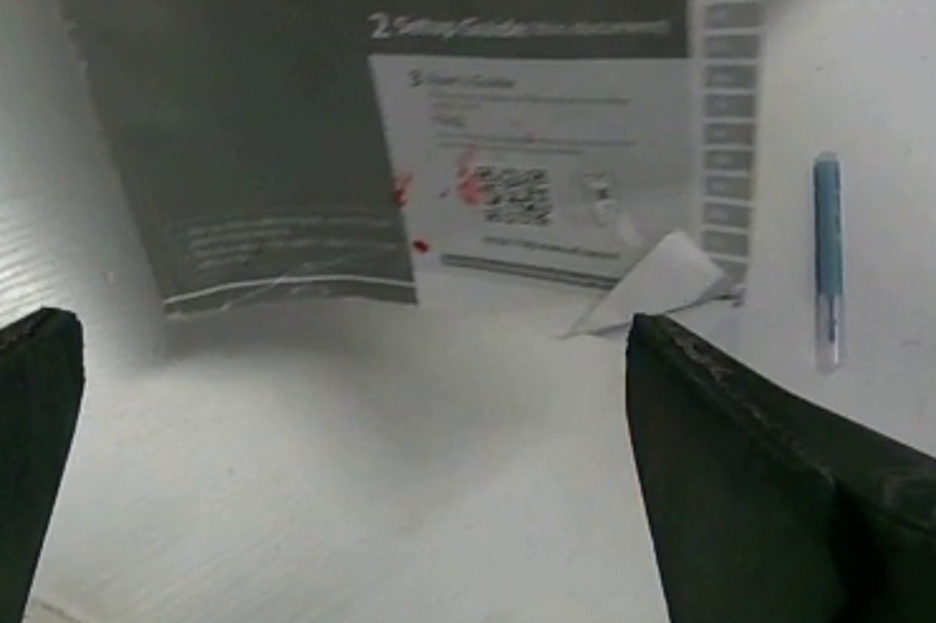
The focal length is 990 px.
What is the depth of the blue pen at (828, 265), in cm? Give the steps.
True size: about 11.8 cm
Edges: (826, 154), (831, 369)
Size in the image = sqrt((831 - 826)^2 + (369 - 154)^2) = 215 px
Depth = focal length * true size / size in the image = 990 * 11.8 / 215 = 54.3 cm
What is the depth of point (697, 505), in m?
0.114
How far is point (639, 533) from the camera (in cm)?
43.9
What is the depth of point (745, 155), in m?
0.233
